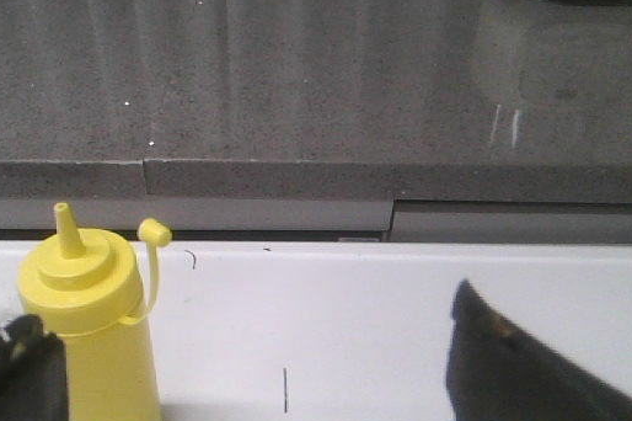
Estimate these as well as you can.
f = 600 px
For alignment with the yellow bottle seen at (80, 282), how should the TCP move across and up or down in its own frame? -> left 81 mm / down 75 mm
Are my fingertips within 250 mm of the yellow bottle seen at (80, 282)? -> yes
